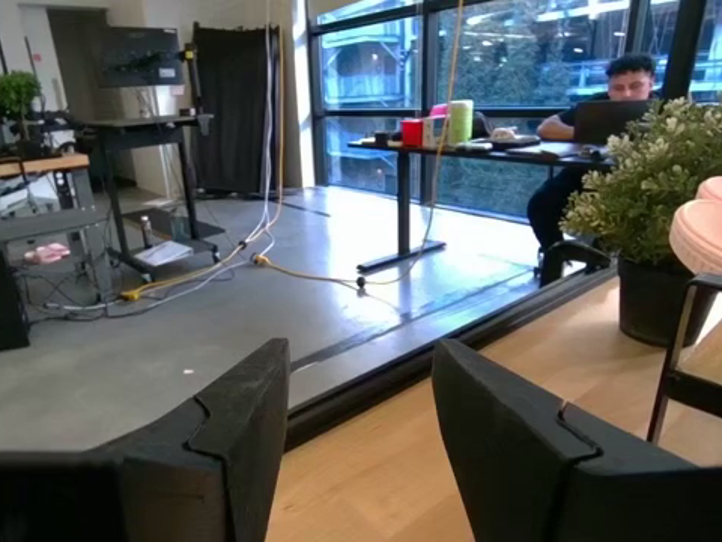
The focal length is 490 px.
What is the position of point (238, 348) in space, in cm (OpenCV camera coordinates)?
(-56.7, 35.6, 219.8)

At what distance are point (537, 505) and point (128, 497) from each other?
5.4 centimetres

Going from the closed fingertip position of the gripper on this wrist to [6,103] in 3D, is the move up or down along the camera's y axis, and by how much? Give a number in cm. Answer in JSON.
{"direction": "up", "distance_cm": 88.8}

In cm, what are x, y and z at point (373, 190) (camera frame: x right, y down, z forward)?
(10.6, -74.6, 455.0)

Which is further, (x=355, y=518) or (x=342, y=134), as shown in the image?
(x=342, y=134)

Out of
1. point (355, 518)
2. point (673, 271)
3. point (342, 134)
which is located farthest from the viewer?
point (342, 134)

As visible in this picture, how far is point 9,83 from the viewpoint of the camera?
232.6cm

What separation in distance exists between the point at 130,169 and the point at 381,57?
2.826 m

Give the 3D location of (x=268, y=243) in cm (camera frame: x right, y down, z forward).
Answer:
(-69.5, -20.8, 358.7)

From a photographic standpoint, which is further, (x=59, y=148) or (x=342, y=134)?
(x=342, y=134)

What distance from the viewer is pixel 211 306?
2.634 metres

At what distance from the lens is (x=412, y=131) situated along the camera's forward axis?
7.995ft

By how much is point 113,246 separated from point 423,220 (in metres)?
2.203

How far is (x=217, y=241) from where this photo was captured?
3621 millimetres

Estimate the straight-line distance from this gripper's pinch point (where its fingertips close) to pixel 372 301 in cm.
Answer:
252.1

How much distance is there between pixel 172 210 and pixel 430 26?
7.895ft

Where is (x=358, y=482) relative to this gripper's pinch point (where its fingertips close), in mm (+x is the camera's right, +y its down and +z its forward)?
(-3, 116, 203)

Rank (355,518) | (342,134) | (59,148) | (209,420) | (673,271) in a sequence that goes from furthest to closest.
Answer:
(342,134) > (59,148) > (673,271) > (355,518) > (209,420)

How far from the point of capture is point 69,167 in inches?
98.32

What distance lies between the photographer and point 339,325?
237.7cm

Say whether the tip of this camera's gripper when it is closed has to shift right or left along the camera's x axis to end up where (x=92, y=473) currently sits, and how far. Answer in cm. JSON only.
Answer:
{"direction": "left", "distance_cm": 2.0}

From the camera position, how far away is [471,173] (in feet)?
12.381

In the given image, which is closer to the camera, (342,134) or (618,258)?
(618,258)

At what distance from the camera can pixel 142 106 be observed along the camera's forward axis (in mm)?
3127

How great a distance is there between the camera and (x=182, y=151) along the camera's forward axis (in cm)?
328.1

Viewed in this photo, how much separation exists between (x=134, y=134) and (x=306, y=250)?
1.347 meters

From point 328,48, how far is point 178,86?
1730mm
